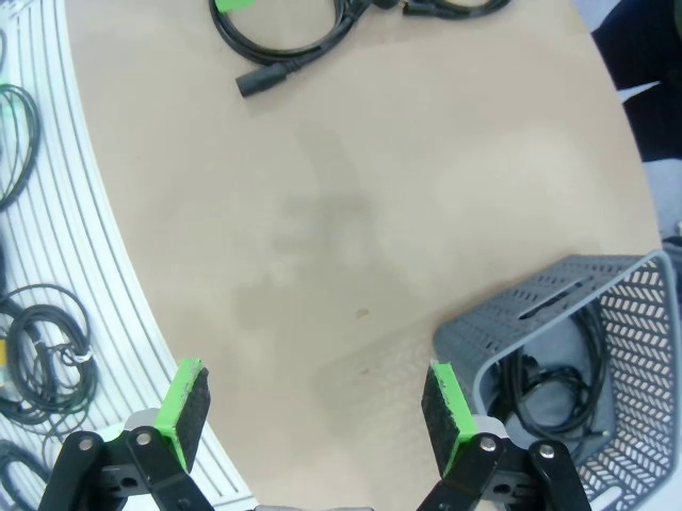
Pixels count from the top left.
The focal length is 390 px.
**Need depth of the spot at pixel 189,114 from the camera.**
0.335 m

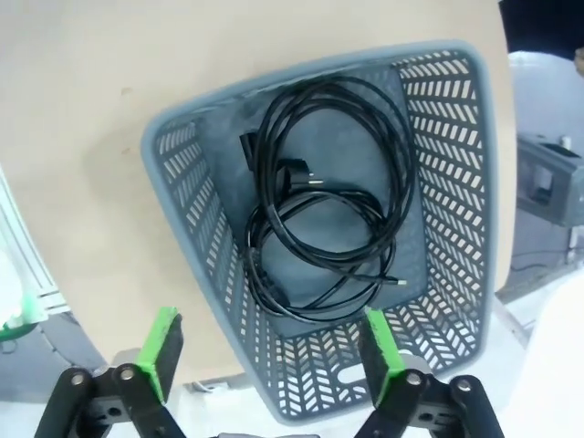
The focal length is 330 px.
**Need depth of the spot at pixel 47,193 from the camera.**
0.293 m

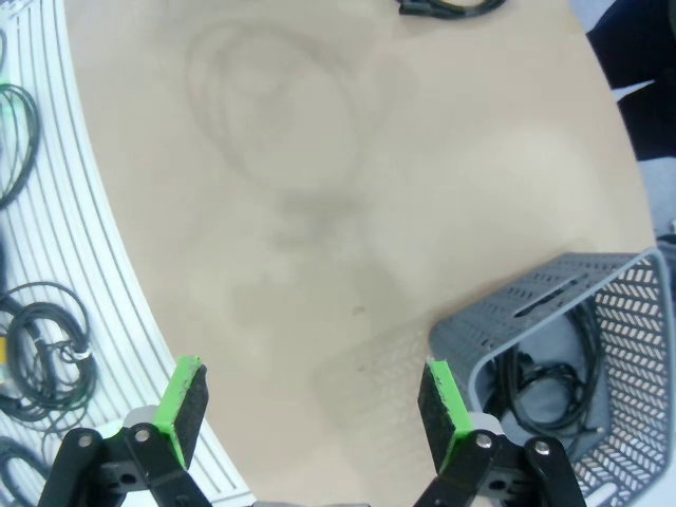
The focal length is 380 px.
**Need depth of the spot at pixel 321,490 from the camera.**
0.379 m

